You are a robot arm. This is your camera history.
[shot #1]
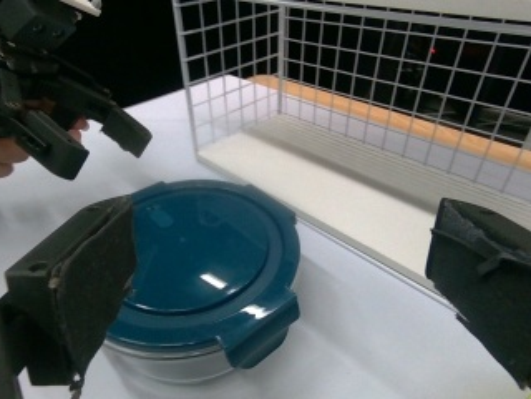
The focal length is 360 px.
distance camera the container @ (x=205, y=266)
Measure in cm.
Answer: roughly 20.7cm
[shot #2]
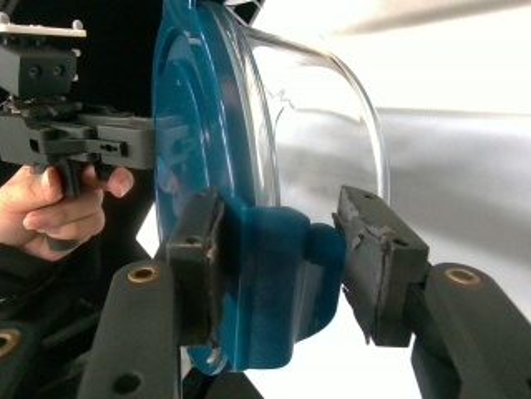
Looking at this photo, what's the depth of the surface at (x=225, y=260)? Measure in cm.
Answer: roughly 9.4cm
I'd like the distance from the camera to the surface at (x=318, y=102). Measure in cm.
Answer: roughly 37.3cm
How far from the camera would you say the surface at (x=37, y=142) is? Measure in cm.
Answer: roughly 22.0cm
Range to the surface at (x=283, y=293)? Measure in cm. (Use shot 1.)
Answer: roughly 19.3cm
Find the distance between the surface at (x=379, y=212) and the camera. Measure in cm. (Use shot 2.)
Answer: roughly 9.3cm
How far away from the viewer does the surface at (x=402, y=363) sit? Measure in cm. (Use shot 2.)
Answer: roughly 22.1cm
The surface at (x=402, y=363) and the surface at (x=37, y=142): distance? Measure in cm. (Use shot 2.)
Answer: roughly 26.5cm
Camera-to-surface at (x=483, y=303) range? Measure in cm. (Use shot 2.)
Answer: roughly 6.5cm
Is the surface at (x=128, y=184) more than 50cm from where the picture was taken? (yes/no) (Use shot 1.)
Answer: no
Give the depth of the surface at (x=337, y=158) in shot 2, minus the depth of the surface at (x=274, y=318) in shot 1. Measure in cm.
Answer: 14.5cm
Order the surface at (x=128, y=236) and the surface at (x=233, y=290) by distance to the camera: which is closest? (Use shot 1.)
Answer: the surface at (x=128, y=236)
